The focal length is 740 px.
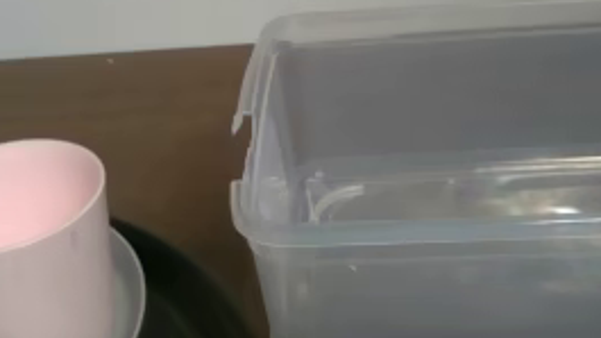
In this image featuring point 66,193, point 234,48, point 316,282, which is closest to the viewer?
point 316,282

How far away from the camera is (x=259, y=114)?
30.0cm

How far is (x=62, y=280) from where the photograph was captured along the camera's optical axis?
0.903 feet

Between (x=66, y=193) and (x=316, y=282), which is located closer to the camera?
(x=316, y=282)

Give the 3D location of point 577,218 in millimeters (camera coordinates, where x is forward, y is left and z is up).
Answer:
(227, -85, -15)

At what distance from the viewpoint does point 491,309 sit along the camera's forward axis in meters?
0.252

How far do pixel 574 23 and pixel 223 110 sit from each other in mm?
250

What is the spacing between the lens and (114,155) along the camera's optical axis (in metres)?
0.484

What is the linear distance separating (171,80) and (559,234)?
1.319 ft

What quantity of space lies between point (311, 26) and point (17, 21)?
34.6 cm

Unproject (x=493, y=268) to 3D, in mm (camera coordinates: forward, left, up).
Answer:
(240, -62, -32)

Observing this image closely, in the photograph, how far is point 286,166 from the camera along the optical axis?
0.352m

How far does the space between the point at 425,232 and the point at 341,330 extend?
0.052m

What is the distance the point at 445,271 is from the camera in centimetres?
24.1

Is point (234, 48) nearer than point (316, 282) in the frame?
No

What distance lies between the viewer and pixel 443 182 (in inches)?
16.63

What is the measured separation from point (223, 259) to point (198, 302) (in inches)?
2.08

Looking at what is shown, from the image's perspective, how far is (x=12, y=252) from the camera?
257 mm

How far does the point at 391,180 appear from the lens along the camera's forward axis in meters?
0.424

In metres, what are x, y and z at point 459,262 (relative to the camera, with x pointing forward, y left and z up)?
(0.237, -0.051, -0.029)

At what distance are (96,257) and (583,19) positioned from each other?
0.269 m

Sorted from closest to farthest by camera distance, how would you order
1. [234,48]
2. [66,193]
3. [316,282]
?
[316,282]
[66,193]
[234,48]
